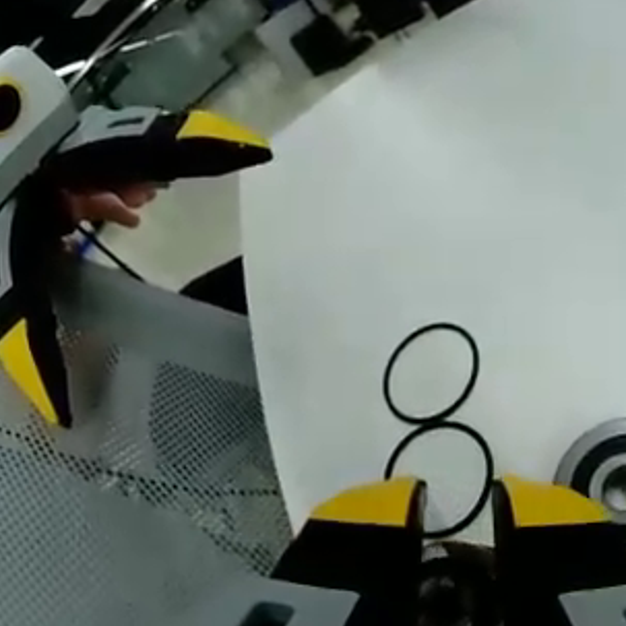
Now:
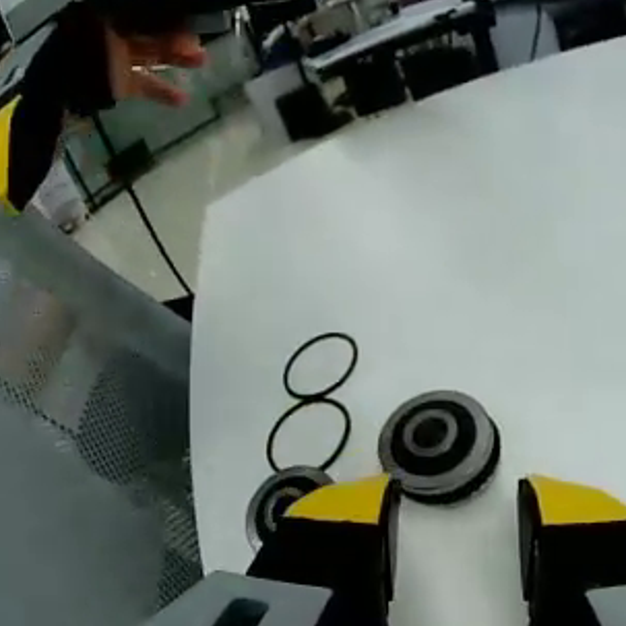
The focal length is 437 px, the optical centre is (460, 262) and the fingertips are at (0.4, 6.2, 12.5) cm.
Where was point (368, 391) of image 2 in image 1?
[506, 407]
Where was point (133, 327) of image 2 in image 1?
[182, 340]
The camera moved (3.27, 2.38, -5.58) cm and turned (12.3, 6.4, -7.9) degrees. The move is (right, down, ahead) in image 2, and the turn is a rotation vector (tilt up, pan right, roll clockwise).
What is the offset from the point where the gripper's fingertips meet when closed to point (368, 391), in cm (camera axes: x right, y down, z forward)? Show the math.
Match in image 1: (506, 407)
Lens distortion: small
Without the rotation = (506, 407) rotated by (-12.3, -6.4, 7.9) degrees = (430, 522)
Disparity in y = 522 - 391 = 131 px
Pixels from centre = 522 - 262 = 260 px
Depth = (focal length * move down - pixels from centre * move ahead) / disparity = (437 * 2.38 - 260 * (-5.58)) / 131 = (1040.06 - (-1450.8)) / 131 = 2490.86 / 131 = 19.0 cm
Right of the camera: about -4.1 cm
Down from the camera: about 5.8 cm
From the fingertips = (right, down, depth) - fingertips = (-4.1, 5.8, 19.0) - (0.4, 6.2, 12.5) = (-4.5, -0.4, 6.5) cm
If I closed now, would that point be between the fingertips? no
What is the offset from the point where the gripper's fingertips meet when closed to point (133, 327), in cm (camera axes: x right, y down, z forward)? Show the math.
Match in image 1: (182, 340)
Lens distortion: too large to triangulate
Estimated depth: about 24.8 cm
Right of the camera: about -23.5 cm
Down from the camera: about 4.6 cm
From the fingertips = (right, down, depth) - fingertips = (-23.5, 4.6, 24.8) - (0.4, 6.2, 12.5) = (-23.9, -1.6, 12.3) cm
If I closed now, would that point be between the fingertips? no
